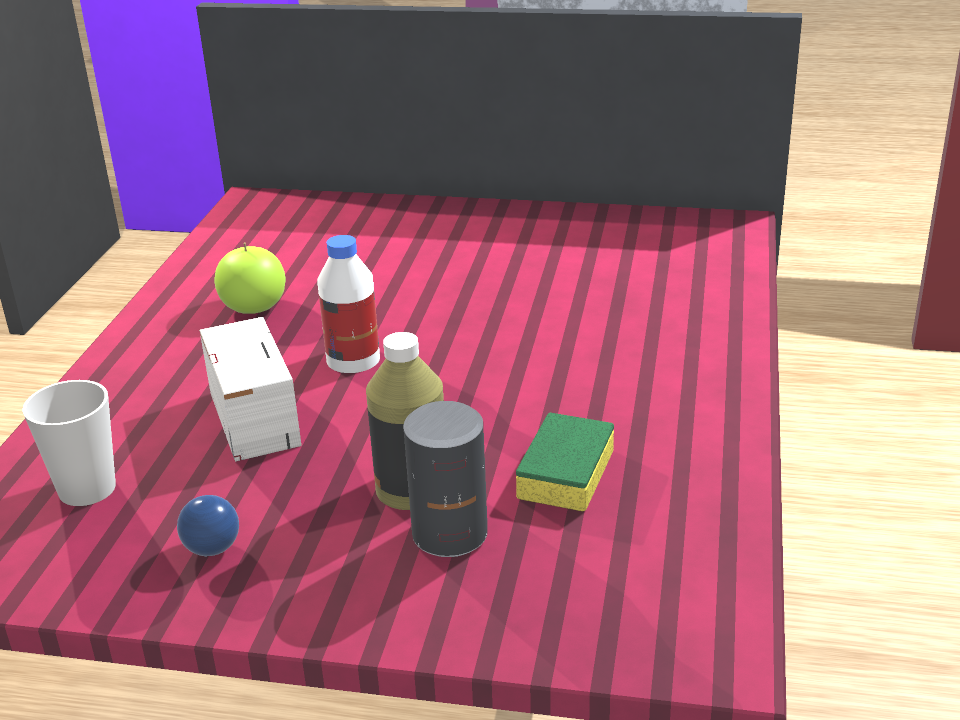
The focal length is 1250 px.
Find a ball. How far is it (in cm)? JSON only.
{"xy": [208, 525], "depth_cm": 104.7}
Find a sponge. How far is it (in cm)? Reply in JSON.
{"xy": [565, 461], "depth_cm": 112.3}
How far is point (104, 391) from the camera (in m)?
1.13
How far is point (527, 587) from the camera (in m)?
1.03
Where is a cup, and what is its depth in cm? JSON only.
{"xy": [74, 442], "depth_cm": 110.1}
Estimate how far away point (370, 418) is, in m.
1.09
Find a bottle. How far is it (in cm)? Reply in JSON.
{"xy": [348, 308], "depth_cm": 128.7}
